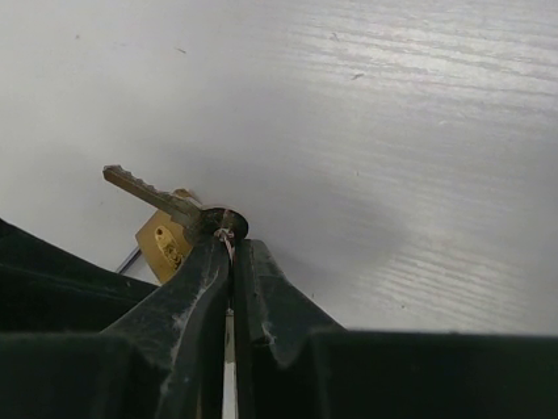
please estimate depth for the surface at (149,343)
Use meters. roughly 0.072 m
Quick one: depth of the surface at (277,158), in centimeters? roughly 27.5 cm
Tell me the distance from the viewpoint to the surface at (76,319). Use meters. roughly 0.174 m
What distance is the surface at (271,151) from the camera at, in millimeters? roughly 276 mm
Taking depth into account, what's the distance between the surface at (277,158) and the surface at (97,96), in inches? roughly 5.5 in
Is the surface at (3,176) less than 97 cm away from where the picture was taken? yes
